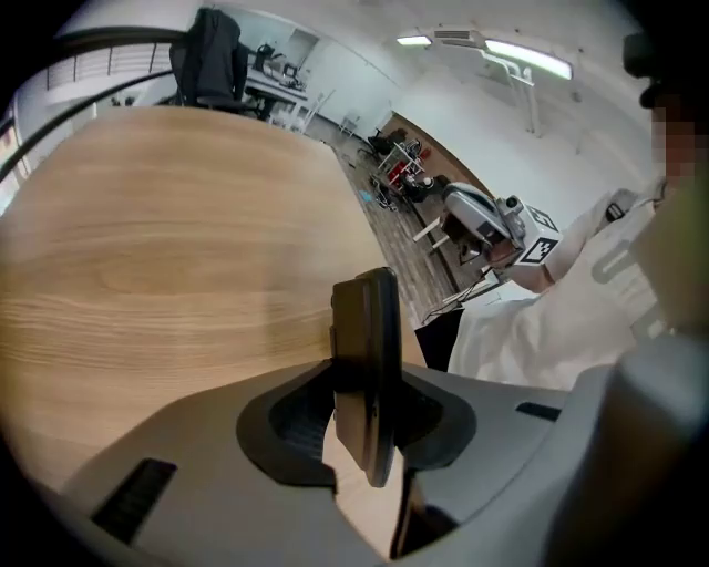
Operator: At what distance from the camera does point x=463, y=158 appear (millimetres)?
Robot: 2500 mm
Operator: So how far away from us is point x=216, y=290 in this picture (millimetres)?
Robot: 146 mm
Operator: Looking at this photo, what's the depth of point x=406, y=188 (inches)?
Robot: 109.7 in
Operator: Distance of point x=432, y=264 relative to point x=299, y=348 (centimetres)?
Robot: 297.4 cm
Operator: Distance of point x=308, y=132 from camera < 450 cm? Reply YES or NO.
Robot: YES
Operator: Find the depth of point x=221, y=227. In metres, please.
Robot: 0.176 m
